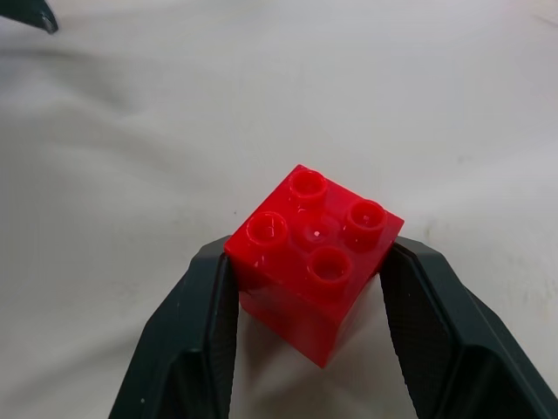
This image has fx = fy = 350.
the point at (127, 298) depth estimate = 10.8 cm
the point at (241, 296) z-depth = 9.7 cm
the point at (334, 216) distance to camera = 8.7 cm
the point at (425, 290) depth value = 7.1 cm
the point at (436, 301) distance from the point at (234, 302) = 4.7 cm
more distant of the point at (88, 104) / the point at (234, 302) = The point at (88, 104)
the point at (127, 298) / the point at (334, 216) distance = 7.0 cm
